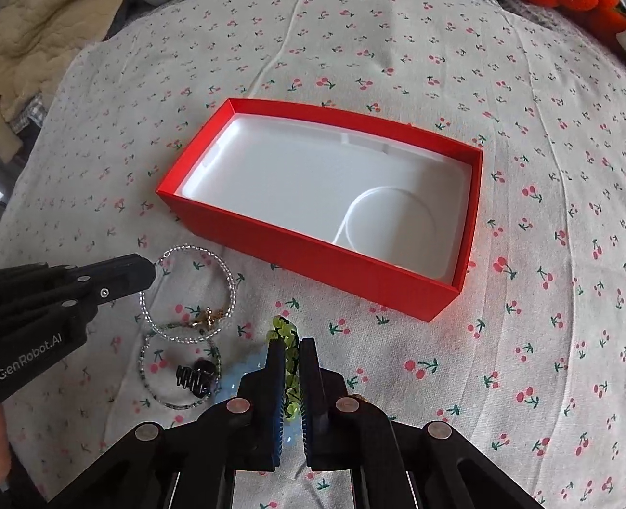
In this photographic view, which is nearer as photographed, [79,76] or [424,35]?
[424,35]

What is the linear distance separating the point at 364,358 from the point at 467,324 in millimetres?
66

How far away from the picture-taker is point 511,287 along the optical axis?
0.16 meters

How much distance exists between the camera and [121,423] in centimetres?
15.0

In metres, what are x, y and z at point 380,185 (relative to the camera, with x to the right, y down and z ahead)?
(0.039, -0.040, 0.165)

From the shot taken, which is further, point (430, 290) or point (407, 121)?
point (407, 121)

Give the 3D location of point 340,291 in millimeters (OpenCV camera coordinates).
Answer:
(17, 22, 177)

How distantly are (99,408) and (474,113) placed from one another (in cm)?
38.9

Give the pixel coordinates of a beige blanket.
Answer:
(51, 19)

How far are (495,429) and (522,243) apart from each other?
124mm

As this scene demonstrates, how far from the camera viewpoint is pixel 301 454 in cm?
14.0

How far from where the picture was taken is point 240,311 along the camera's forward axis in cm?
18.2

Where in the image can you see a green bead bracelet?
[284, 325]

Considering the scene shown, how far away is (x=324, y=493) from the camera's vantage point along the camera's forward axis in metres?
0.13

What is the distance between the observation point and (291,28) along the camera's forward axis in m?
0.29

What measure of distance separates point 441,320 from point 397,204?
0.07m

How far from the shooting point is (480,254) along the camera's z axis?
6.90 inches

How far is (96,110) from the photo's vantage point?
32.7cm

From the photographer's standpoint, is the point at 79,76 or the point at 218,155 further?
the point at 79,76
